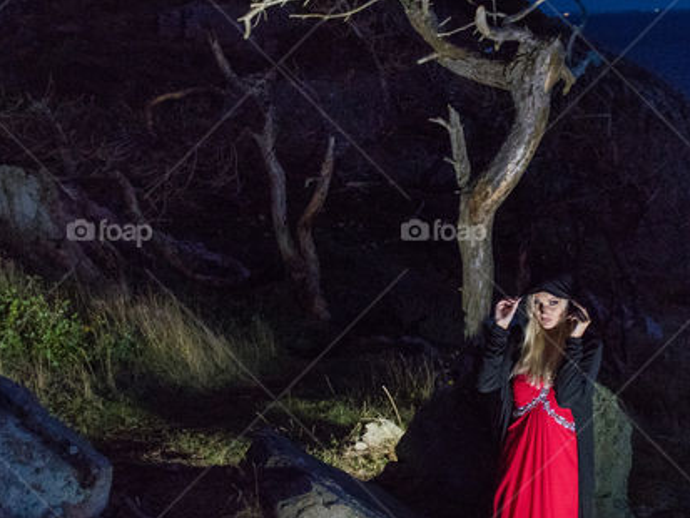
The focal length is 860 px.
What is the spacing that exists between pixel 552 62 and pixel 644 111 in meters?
13.9

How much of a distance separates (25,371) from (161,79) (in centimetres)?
982

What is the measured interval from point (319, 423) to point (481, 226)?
7.32 feet

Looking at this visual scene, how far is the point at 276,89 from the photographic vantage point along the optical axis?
16639 millimetres

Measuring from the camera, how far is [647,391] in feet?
34.2

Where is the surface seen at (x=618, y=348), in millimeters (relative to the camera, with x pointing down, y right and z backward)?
(1338, 4121, -12513)

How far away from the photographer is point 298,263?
37.9ft

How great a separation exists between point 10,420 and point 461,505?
3159 mm

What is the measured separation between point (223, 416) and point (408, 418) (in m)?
1.62

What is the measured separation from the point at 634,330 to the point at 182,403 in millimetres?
8820

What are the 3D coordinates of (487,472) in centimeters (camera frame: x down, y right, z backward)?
(161, 108, -638)

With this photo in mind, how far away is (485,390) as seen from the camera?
5.04 metres

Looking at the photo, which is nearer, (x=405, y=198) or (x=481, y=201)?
(x=481, y=201)

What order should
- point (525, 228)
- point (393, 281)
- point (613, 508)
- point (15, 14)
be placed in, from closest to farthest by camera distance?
point (613, 508) → point (393, 281) → point (525, 228) → point (15, 14)

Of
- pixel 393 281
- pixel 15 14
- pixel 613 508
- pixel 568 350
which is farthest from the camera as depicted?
pixel 15 14

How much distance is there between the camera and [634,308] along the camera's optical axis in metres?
15.0

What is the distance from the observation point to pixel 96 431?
6941 mm

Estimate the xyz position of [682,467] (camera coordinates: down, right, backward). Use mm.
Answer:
(1830, 2978, -7297)

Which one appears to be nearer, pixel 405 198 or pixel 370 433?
pixel 370 433

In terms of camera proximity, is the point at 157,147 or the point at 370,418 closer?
the point at 370,418

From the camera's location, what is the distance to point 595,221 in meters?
16.3

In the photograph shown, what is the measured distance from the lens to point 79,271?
1028 cm

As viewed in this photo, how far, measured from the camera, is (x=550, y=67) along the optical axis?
637cm
